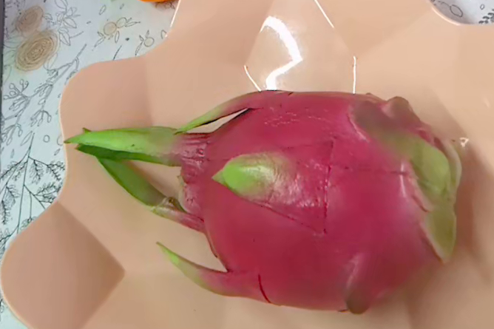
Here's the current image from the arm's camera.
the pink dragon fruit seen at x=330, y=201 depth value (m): 0.177
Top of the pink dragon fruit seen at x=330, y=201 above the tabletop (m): 0.091
